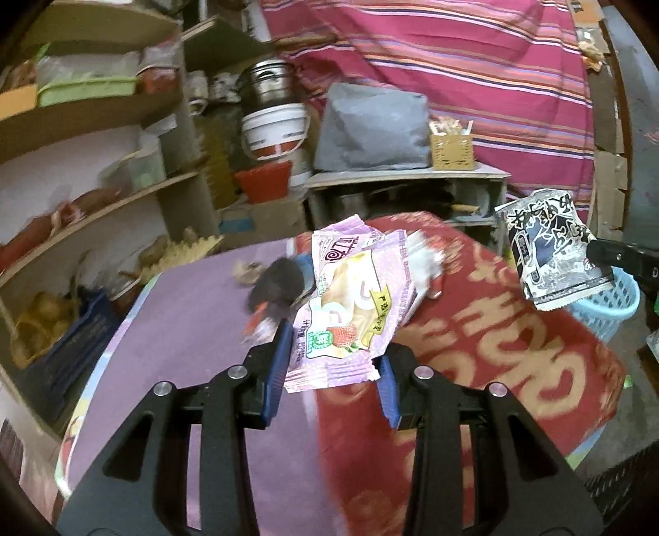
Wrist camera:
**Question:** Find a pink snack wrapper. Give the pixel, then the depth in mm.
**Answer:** (355, 305), 119 millimeters

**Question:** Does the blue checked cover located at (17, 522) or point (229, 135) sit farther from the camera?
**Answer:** This image doesn't seem to have a blue checked cover in it.

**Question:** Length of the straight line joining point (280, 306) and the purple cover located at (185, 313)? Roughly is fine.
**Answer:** About 201 millimeters

